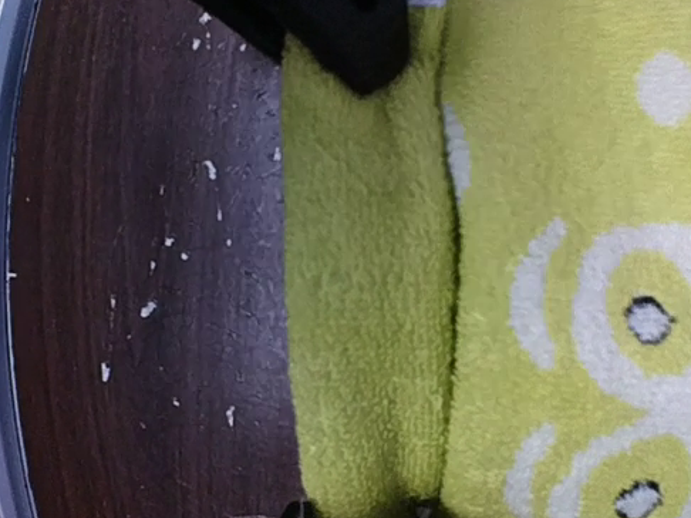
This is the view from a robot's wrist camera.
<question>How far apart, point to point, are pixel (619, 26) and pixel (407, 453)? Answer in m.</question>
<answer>0.094</answer>
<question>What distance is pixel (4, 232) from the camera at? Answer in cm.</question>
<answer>17.5</answer>
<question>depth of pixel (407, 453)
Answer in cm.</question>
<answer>8.5</answer>
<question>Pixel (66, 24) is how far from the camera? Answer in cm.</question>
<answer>15.6</answer>
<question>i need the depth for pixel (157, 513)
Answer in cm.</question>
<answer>14.3</answer>
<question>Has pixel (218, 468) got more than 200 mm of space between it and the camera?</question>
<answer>no</answer>
